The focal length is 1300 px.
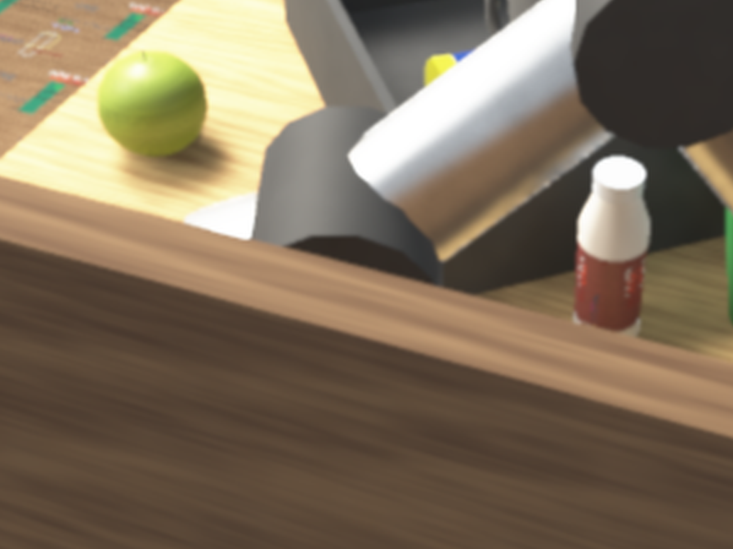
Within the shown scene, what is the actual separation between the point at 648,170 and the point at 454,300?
610 mm

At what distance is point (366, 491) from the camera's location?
12.05 inches

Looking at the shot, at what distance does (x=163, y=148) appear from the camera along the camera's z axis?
999 mm

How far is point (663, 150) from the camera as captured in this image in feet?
2.799

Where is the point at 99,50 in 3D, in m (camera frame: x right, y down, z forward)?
(-0.504, -0.428, 2.548)

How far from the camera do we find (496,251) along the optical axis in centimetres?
86.9

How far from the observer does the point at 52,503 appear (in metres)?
0.370

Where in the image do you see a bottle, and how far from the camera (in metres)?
[614, 251], 0.787 metres

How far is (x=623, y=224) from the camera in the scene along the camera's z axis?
30.67 inches

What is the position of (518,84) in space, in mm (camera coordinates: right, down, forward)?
(64, -81, 547)

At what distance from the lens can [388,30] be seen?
1153mm

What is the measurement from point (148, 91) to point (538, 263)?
1.038 feet

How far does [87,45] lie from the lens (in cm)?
256.4
